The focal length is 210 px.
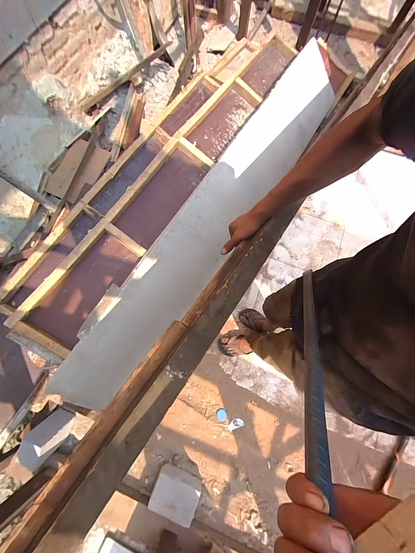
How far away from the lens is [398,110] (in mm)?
241

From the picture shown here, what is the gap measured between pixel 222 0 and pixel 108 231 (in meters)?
2.20

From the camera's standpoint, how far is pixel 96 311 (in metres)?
0.84

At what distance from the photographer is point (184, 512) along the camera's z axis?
3.007 feet

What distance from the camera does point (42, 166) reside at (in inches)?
45.91

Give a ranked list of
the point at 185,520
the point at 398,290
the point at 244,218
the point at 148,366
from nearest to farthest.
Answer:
the point at 398,290, the point at 148,366, the point at 244,218, the point at 185,520

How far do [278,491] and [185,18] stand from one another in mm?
2592

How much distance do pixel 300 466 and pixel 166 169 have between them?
1645 mm

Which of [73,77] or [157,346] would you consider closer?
[157,346]

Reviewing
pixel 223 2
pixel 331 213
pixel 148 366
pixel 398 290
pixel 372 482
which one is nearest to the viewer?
pixel 398 290

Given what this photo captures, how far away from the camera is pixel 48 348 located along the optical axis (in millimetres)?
872

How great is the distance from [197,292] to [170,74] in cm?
153.7

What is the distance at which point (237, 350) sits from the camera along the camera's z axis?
118.4 cm

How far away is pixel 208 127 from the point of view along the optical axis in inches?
50.78

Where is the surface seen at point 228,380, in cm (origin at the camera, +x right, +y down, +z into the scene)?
(11.2, 56.2, 116.7)

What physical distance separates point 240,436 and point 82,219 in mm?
1359

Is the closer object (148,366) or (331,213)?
(148,366)

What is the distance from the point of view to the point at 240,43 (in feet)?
5.61

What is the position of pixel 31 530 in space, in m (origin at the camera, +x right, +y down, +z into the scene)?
(-0.257, 0.371, 0.313)

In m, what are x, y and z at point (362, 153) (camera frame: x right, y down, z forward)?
(0.265, -0.210, 0.368)

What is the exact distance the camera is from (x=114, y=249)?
1.04 metres

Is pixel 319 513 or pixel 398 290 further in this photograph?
pixel 398 290

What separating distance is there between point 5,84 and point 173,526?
1993mm
